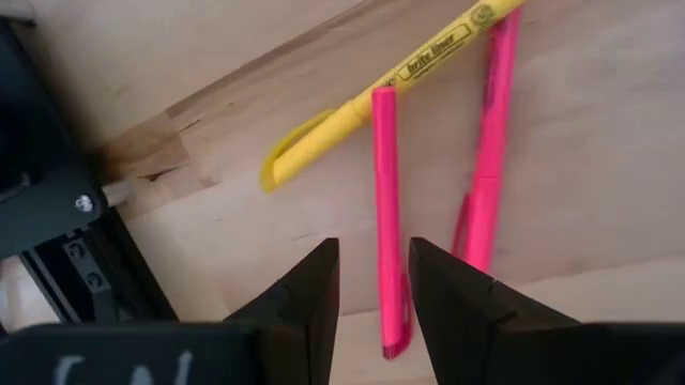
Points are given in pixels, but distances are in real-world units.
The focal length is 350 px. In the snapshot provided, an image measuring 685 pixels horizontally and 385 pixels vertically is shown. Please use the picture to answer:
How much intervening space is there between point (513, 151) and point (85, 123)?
0.23 metres

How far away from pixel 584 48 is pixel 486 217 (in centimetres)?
7.1

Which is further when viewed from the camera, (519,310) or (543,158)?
(543,158)

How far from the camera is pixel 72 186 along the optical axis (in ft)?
0.60

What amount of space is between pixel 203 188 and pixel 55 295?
0.460 feet

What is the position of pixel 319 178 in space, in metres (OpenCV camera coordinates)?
(-0.013, -0.009, 0.169)

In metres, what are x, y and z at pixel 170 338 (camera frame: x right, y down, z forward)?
(-0.018, 0.015, 0.035)

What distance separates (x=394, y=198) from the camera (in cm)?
14.4

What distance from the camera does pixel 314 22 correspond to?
14.7 cm

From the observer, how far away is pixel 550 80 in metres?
0.13

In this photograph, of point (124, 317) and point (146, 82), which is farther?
point (124, 317)

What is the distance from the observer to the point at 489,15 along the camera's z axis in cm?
11.4

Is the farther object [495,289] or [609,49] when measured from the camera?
[609,49]

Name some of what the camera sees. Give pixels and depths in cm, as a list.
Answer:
- pink marker [386, 203]: 14.4 cm
- yellow marker [374, 87]: 13.5 cm

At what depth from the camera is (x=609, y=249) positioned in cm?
14.3

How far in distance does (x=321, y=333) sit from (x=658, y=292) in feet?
0.50

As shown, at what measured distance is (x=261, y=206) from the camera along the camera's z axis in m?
0.18

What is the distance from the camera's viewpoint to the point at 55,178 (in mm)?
184
